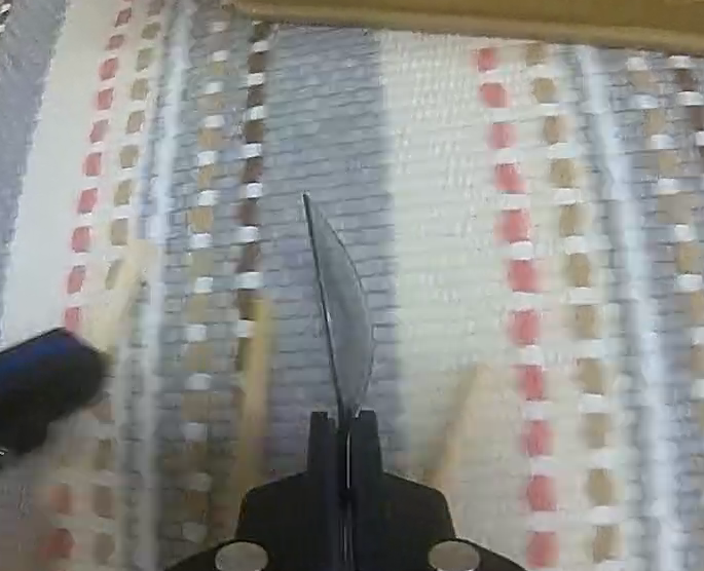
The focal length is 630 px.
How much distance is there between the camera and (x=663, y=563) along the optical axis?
119 mm

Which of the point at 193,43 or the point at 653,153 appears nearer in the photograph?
the point at 653,153

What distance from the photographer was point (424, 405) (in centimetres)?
14.3

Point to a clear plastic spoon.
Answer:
(345, 302)

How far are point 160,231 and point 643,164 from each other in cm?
13.2

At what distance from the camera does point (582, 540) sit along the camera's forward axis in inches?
4.93

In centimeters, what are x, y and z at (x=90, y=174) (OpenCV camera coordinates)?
(-8.3, -3.5, 18.7)

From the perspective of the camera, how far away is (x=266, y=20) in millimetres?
189

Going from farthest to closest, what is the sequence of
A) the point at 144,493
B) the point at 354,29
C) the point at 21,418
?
the point at 354,29 > the point at 144,493 > the point at 21,418

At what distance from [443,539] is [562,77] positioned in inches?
5.02

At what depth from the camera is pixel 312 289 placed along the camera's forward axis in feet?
0.517

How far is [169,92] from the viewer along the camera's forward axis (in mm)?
190

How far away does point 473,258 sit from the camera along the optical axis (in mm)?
151

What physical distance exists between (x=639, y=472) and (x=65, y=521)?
147 mm

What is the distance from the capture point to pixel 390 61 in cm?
17.5

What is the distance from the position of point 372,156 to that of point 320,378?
0.197ft

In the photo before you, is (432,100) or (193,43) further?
(193,43)

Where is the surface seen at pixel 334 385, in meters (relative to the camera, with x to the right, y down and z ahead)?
(-0.004, 0.022, 0.140)
